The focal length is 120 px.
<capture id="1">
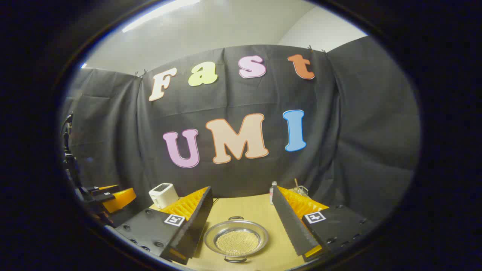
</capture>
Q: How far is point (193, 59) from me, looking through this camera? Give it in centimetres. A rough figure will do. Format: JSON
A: {"value_cm": 70}
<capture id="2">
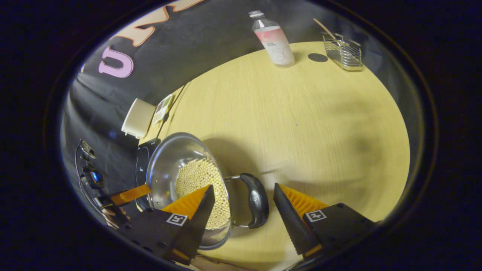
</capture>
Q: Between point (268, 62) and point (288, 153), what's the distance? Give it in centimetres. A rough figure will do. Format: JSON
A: {"value_cm": 29}
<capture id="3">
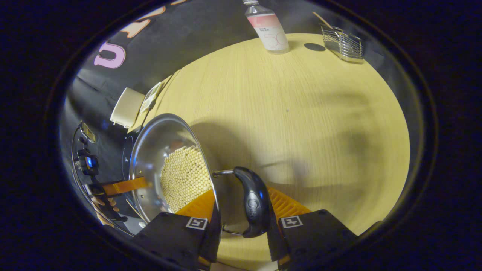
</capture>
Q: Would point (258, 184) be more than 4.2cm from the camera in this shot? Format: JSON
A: {"value": true}
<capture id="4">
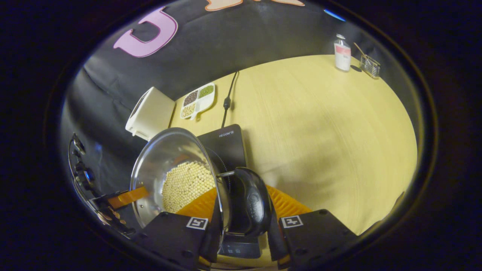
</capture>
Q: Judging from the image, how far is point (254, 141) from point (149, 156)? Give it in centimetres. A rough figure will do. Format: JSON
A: {"value_cm": 26}
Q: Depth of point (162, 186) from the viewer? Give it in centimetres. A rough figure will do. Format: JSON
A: {"value_cm": 24}
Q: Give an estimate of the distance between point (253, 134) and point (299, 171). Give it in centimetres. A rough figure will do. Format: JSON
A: {"value_cm": 14}
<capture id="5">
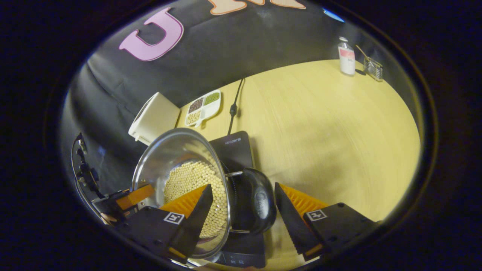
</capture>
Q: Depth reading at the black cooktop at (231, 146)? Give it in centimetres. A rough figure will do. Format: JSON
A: {"value_cm": 22}
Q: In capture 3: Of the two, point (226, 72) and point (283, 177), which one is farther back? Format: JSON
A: {"value": "point (226, 72)"}
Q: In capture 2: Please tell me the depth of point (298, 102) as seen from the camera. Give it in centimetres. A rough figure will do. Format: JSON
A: {"value_cm": 20}
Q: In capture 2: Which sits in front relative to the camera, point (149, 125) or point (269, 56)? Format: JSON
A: {"value": "point (269, 56)"}
